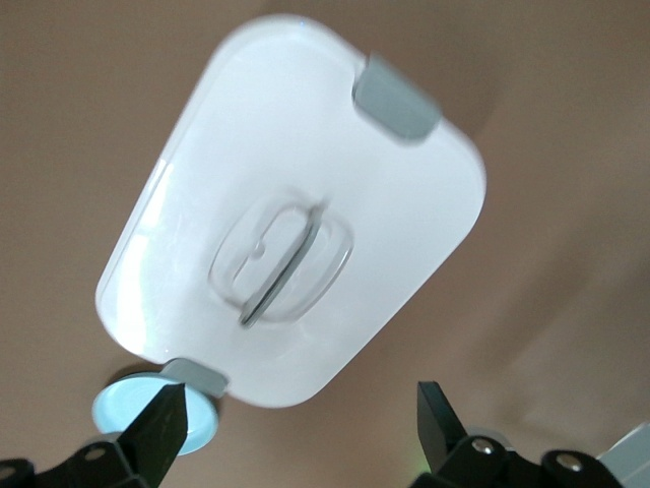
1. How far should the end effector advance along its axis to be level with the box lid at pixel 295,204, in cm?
15.8
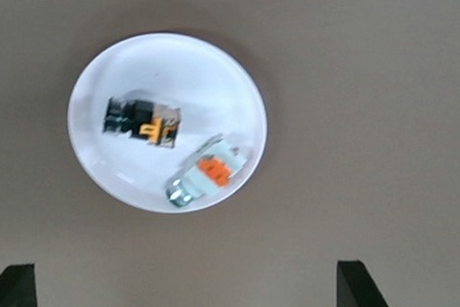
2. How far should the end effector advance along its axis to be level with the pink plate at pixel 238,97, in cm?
32.0
